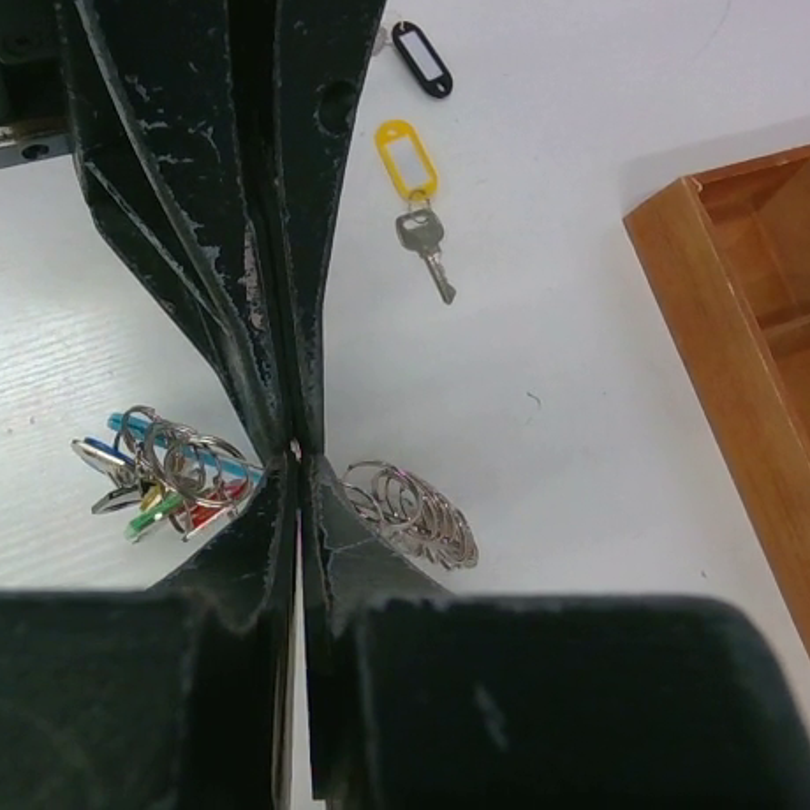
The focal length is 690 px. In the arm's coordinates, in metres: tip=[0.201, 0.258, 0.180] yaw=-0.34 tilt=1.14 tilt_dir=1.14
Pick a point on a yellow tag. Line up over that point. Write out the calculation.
Yellow tag: pixel (402, 150)
Spot straight below the gripper: (230, 515)
Error right in the image ≈ 0.087 m
Error up in the image ≈ 0.193 m
Image right, in the arm's axes = (cos(yaw), sin(yaw)) = (cos(-0.34), sin(-0.34)) = (0.943, -0.333)
Image up, in the arm's axes = (-sin(yaw), cos(yaw)) = (0.333, 0.943)
Move = error right × image right + error up × image up = 0.087 × (0.943, -0.333) + 0.193 × (0.333, 0.943) = (0.146, 0.153) m
New position = tip + move = (0.201, 0.258) + (0.146, 0.153) = (0.347, 0.411) m
Distance to move = √(0.146² + 0.153²) = 0.211 m
Lined up before the move (within 0.02 m)? 0.211 ≥ 0.02, so no
